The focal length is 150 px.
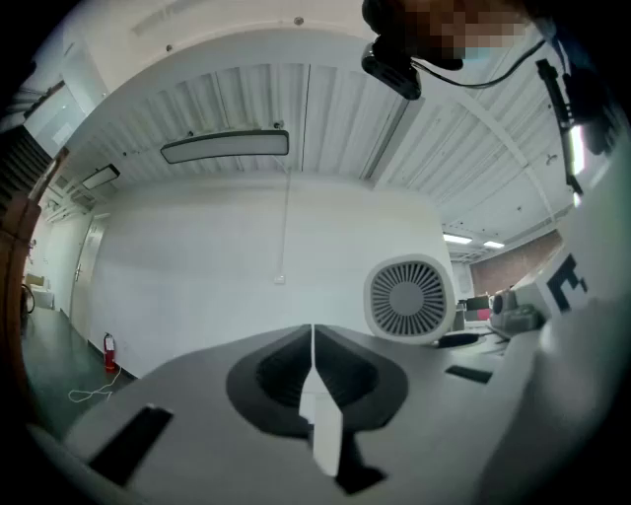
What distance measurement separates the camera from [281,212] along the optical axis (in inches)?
56.48

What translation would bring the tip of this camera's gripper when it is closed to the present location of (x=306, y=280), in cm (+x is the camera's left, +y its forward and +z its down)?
(9.2, 111.8, 18.6)

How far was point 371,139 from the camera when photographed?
126.1cm

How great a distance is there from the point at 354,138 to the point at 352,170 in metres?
0.432

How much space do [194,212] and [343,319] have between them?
6.097 feet

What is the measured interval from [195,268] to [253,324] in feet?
2.467

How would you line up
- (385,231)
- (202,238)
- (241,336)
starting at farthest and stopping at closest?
(385,231), (202,238), (241,336)

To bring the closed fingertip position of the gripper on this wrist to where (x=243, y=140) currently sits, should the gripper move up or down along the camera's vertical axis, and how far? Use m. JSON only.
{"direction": "up", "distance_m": 0.913}

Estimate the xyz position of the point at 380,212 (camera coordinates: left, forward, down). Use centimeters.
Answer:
(-72.8, 158.8, -45.1)

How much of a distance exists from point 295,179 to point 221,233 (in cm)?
100.2

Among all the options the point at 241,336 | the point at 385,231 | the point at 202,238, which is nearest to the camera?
the point at 241,336

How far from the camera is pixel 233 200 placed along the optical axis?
1.436 meters

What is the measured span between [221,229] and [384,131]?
6.176 feet

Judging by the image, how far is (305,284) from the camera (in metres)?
1.214

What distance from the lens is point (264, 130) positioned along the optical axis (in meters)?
0.898

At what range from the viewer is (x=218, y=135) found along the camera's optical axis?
0.856 meters

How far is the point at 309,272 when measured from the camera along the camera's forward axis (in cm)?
125.2

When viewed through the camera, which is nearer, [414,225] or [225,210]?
[225,210]

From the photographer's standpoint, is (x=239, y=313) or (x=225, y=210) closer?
(x=239, y=313)

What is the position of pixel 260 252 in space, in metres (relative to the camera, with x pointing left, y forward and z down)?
(0.491, 1.273, 0.000)

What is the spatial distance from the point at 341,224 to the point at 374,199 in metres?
0.585

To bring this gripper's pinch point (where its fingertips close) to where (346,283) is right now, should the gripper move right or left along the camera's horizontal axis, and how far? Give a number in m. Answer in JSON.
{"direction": "right", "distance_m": 0.255}

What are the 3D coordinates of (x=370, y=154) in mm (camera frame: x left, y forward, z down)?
(-606, 1440, -1098)

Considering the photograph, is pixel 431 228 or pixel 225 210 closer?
pixel 225 210

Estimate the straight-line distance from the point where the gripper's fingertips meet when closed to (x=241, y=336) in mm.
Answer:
1247

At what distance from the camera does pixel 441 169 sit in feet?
4.797

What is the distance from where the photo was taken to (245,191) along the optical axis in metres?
1.492
